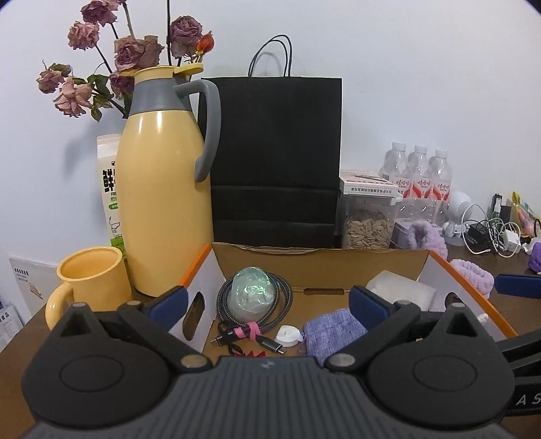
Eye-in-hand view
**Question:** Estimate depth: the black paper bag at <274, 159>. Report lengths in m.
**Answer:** roughly 0.427 m

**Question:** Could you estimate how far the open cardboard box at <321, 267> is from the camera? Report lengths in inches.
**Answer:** roughly 13.3 in

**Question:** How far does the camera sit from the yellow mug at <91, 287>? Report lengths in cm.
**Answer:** roughly 22.6 cm

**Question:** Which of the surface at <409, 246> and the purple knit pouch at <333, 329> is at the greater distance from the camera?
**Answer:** the surface at <409, 246>

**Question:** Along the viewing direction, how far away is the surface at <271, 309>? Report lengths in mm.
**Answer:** roughly 265 mm

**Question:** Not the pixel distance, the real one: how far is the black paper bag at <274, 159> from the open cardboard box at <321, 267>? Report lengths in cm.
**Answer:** roughly 20.3 cm

